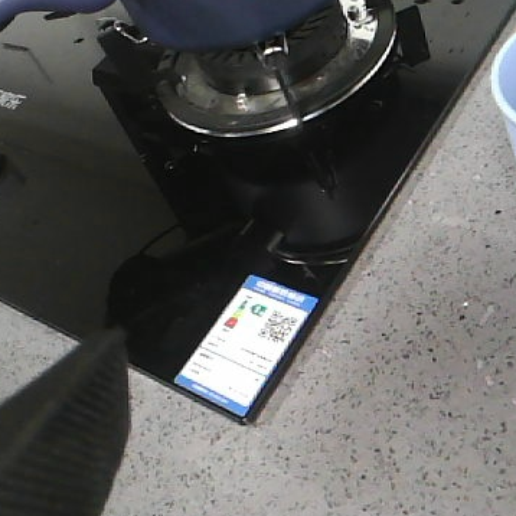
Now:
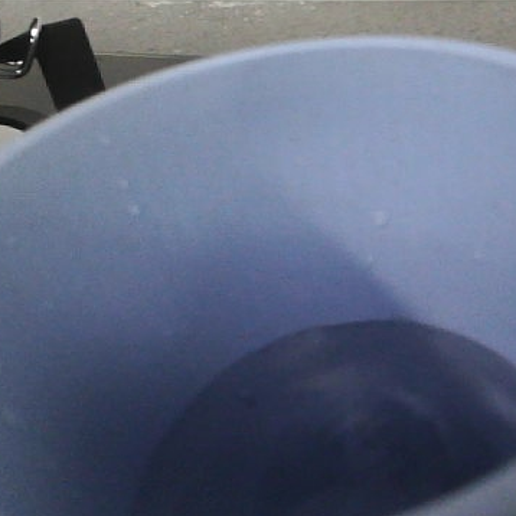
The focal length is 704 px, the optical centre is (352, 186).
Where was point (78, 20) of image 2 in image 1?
out of view
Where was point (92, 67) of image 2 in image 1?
out of view
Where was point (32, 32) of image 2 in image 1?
out of view
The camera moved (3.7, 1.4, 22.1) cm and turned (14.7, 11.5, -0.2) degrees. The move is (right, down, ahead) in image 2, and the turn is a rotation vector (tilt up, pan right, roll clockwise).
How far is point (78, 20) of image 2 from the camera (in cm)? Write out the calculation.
Same point in image 1: out of view, so can't triangulate
Depth ≈ 26.7 cm
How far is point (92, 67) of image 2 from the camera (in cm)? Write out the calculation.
Same point in image 1: out of view, so can't triangulate
Depth ≈ 27.7 cm
